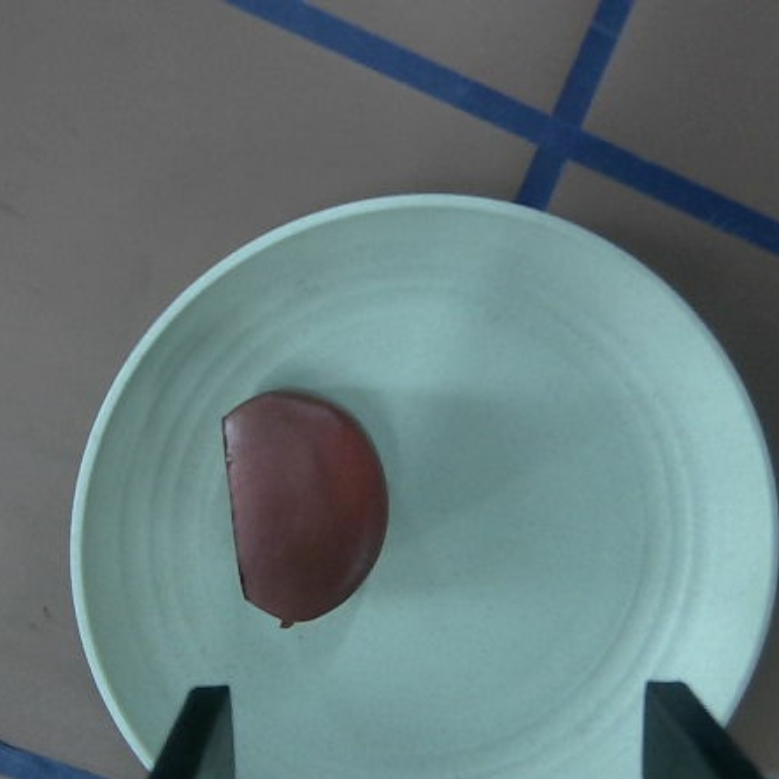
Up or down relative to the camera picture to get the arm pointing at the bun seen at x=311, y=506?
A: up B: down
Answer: A
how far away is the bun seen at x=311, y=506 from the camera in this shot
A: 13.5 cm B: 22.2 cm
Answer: B
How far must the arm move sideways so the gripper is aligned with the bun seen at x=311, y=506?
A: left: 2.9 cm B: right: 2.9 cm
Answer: A
